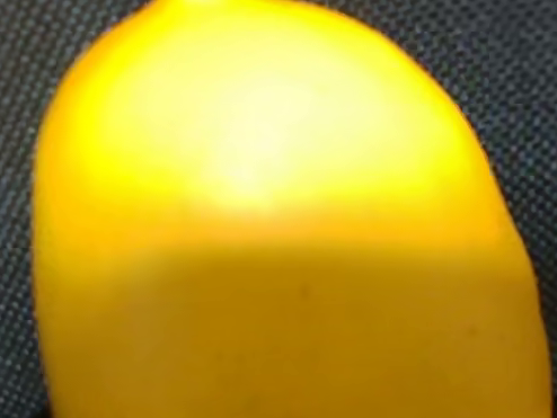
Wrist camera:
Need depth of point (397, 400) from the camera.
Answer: Point (397, 400) is at a depth of 77 mm.
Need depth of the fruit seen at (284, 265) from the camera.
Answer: The fruit seen at (284, 265) is at a depth of 73 mm.
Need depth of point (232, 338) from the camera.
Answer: Point (232, 338) is at a depth of 73 mm.
